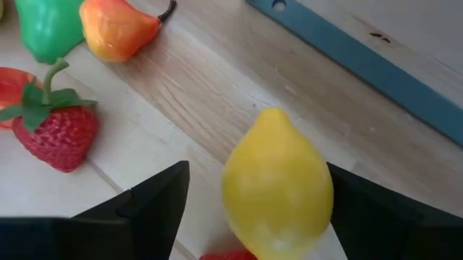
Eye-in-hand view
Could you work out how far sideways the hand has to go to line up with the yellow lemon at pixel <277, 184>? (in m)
right: 0.005 meters
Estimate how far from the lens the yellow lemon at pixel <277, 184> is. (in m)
0.077 meters
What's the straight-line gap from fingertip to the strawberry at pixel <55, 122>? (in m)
0.091 meters
